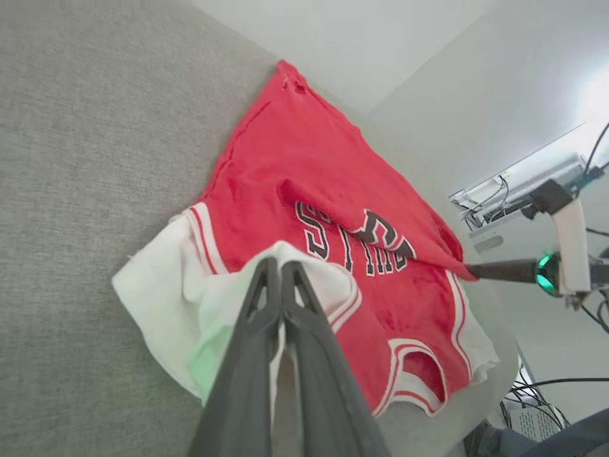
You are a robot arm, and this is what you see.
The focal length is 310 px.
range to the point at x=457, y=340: 34.7 cm
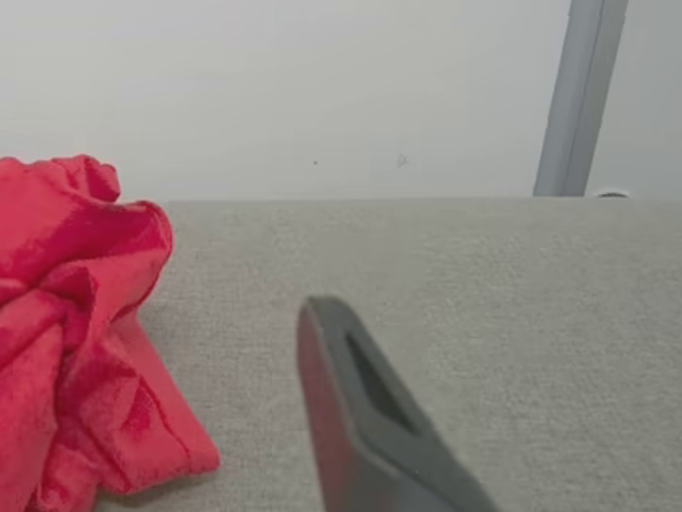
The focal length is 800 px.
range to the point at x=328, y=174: 63.6 cm
